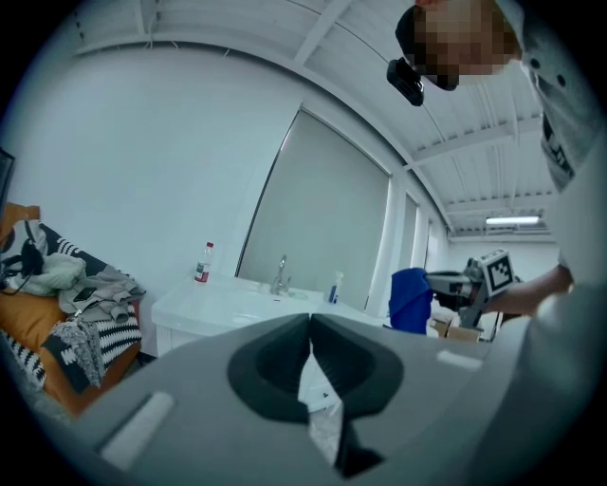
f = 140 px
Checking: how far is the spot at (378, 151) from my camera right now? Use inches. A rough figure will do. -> Looks like 60 inches.
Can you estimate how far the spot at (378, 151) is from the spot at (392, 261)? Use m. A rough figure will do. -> Approximately 1.39 metres.
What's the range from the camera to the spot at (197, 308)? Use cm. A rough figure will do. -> Maybe 38 centimetres.
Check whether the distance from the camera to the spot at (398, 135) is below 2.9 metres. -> Yes.
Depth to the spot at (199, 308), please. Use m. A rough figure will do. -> I'd say 0.38 metres.
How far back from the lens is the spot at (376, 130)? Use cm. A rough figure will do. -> I'd say 148 centimetres.
